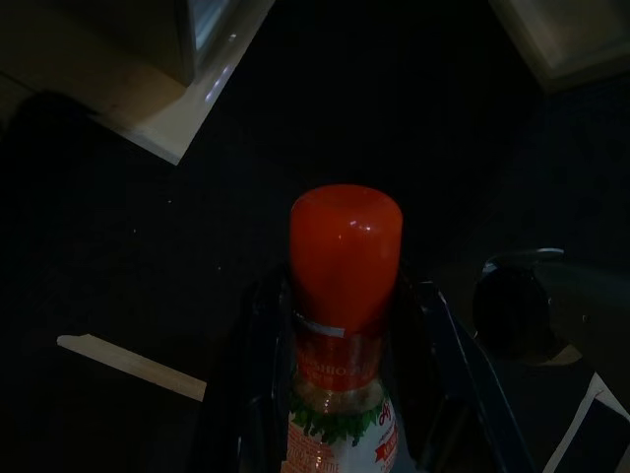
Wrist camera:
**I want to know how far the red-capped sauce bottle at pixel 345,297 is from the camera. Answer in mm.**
About 84 millimetres.

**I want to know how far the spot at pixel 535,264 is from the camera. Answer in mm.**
About 287 millimetres.

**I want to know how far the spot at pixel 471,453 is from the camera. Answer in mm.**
About 64 millimetres.

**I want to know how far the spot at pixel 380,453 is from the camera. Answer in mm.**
About 98 millimetres.

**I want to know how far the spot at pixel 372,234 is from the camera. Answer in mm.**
About 80 millimetres.

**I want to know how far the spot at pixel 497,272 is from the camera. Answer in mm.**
About 311 millimetres.

